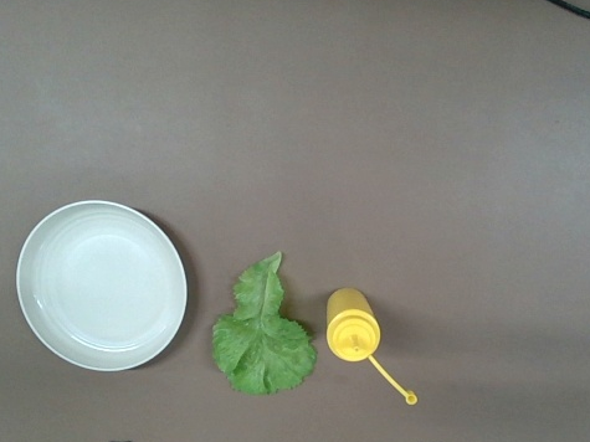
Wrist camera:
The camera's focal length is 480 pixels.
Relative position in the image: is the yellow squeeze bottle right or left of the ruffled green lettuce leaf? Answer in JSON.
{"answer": "right"}
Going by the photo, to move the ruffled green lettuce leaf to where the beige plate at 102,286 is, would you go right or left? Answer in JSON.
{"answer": "left"}
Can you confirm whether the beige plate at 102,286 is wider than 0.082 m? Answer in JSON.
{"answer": true}
